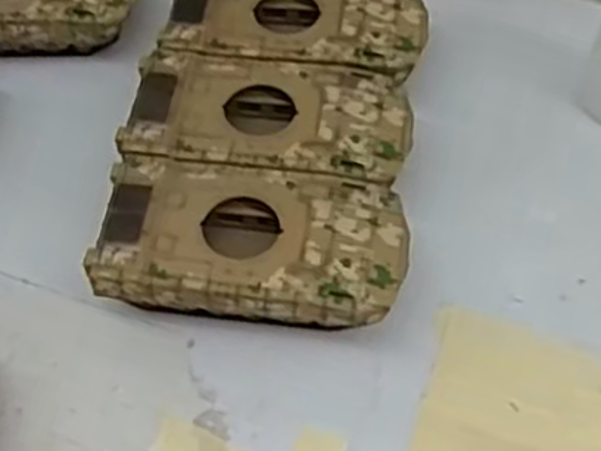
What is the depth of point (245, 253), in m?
0.289
